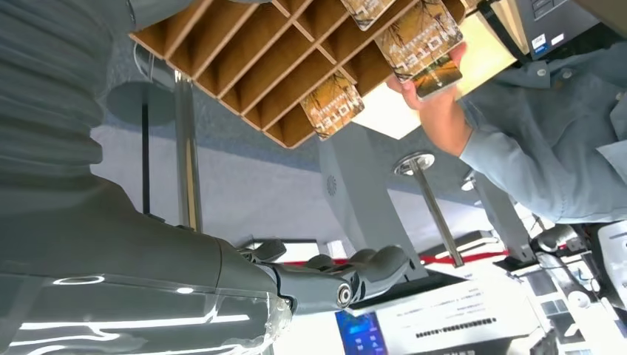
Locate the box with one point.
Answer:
(222, 52)

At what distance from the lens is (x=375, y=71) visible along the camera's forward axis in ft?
0.860

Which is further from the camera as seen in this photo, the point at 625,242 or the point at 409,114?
the point at 625,242

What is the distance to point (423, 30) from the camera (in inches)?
9.14

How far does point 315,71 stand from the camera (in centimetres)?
26.8

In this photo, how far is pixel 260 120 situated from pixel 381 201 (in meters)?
1.020

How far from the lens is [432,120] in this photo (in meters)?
0.499

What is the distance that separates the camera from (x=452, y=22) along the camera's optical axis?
22.1 cm

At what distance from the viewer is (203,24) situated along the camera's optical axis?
0.856 feet

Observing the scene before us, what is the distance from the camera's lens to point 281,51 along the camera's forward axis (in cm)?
26.5

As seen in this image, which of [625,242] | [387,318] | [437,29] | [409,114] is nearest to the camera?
[437,29]

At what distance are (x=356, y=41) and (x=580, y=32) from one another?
0.408m

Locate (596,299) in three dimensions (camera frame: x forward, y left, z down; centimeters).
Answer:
(139.5, -125.4, 52.0)

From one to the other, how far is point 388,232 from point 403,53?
101.2 cm

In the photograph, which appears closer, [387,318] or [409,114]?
[409,114]

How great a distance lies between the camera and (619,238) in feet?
4.229

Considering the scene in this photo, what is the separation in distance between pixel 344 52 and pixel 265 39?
62 mm

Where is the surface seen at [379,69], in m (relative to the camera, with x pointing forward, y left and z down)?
(0.260, -0.055, -0.092)
